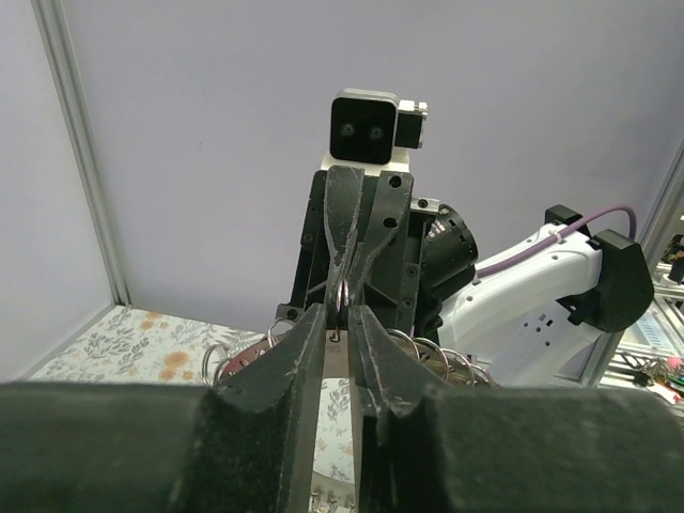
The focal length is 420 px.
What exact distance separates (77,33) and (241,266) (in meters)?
0.503

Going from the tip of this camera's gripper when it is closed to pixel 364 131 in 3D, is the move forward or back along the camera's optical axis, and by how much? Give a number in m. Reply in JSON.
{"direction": "forward", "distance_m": 0.111}

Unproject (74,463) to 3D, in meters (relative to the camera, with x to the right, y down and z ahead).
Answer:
(-0.020, 0.015, 0.030)

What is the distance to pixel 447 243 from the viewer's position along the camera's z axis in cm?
31.8

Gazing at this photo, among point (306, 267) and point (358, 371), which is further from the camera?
point (306, 267)

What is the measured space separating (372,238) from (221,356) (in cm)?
69.9

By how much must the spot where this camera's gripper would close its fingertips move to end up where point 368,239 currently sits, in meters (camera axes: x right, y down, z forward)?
(0.015, -0.029, 0.050)

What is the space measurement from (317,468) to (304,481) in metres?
0.608

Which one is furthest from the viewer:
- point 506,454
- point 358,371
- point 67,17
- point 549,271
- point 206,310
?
point 206,310

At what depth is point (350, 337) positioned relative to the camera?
0.399ft

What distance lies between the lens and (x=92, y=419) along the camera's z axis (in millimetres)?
32

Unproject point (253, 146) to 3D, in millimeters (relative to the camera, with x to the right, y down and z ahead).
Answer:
(-162, -206, 741)

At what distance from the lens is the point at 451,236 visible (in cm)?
31.9

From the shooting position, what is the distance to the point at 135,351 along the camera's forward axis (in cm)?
81.9

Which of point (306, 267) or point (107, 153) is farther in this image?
point (107, 153)

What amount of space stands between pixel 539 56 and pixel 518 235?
27.8 centimetres

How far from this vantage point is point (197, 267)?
35.58 inches

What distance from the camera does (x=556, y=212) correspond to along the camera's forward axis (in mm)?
429

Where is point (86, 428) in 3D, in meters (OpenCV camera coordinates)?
(-0.020, 0.013, 0.031)

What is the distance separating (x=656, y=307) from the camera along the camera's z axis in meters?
1.034

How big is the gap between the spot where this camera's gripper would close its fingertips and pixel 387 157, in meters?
0.150

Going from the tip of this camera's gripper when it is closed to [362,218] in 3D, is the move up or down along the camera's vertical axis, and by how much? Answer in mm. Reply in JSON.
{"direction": "up", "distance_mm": 42}

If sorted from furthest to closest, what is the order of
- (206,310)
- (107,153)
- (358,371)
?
(206,310) → (107,153) → (358,371)

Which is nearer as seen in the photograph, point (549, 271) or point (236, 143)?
point (549, 271)

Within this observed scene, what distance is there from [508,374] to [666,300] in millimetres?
861

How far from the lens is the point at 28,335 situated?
30.20 inches

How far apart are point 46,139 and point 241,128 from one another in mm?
360
